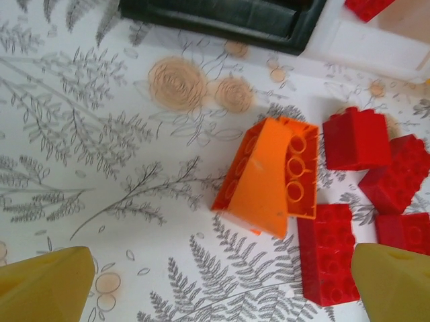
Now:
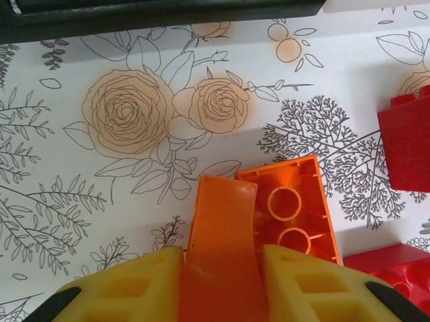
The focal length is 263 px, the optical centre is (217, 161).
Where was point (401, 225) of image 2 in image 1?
[330, 193]
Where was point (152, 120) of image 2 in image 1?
[192, 93]
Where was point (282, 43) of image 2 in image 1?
[274, 71]
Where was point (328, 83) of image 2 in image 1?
[297, 100]
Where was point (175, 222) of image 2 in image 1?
[196, 159]
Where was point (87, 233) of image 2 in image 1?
[135, 154]
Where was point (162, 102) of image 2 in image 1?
[200, 84]
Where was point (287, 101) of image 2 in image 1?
[274, 103]
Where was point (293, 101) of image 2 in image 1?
[277, 104]
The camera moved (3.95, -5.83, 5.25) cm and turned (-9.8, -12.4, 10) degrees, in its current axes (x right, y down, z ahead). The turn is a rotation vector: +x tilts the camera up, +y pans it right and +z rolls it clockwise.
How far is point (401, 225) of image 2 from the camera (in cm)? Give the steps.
Same point in image 1: (330, 193)
Lens distortion: small
With the camera's turn undone = (330, 193) rotated by (9.8, 12.4, -10) degrees = (406, 121)
Parallax in y = 121 - 225 = -104 px
Pixels from centre = 121 - 161 = -40 px
Depth = (focal length · move down - pixels from centre · move ahead) / parallax = (263 · (-5.83) - (-40) · 5.25) / (-104) = (-1533.29 - (-210)) / (-104) = -1323.29 / (-104) = 12.7 cm
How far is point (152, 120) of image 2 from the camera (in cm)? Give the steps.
Same point in image 1: (192, 93)
Lens distortion: small
With the camera's turn undone = (192, 93) rotated by (9.8, 12.4, -10) degrees = (233, 43)
Parallax in x = 233 - 152 = 81 px
Pixels from centre = 233 - 217 = 16 px
Depth = (focal length · move right - pixels from centre · move ahead) / parallax = (263 · 3.95 - 16 · 5.25) / 81 = (1038.85 - 84) / 81 = 954.85 / 81 = 11.8 cm
